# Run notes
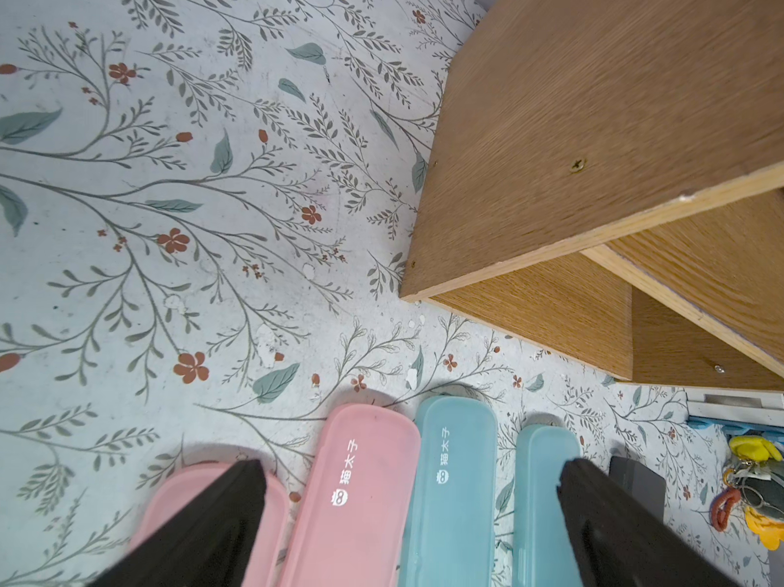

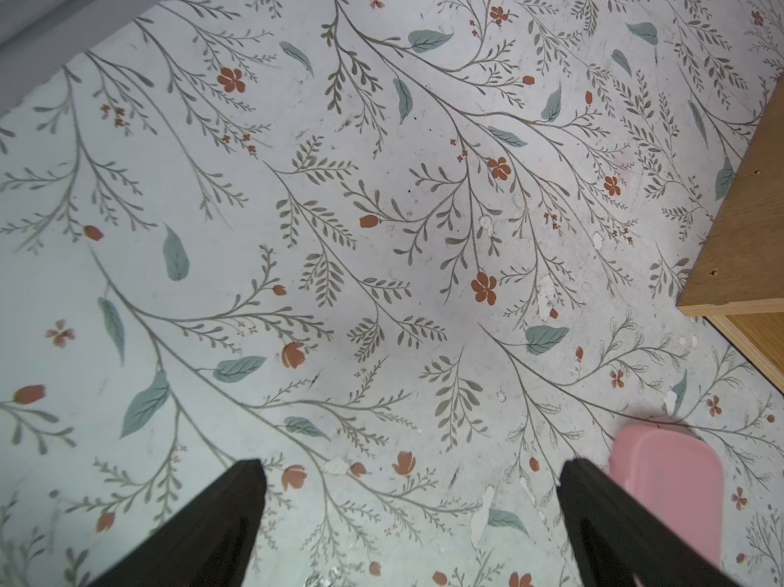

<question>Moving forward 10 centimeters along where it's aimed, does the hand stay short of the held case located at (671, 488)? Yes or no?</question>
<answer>no</answer>
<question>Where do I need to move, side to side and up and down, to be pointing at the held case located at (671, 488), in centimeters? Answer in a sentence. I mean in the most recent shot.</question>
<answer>Along its own axes, the gripper should go toward the held case located at (671, 488) by 16.1 centimeters right and 11.4 centimeters down.</answer>
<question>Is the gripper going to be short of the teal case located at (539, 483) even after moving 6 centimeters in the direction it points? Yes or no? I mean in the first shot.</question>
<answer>yes</answer>
